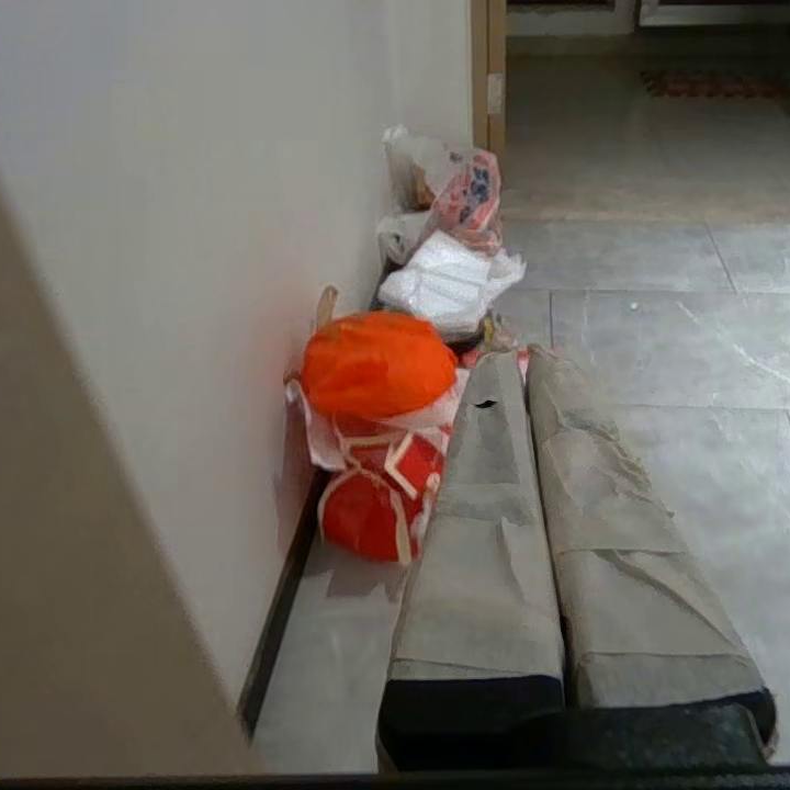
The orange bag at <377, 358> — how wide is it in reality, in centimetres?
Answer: roughly 19.3 centimetres
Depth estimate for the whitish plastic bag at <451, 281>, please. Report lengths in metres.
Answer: Close to 1.337 metres.
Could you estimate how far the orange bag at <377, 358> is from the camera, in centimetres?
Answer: The orange bag at <377, 358> sits about 84.1 centimetres away.
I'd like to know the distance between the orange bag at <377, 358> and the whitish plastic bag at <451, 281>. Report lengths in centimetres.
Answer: Best guess: 53.3 centimetres.
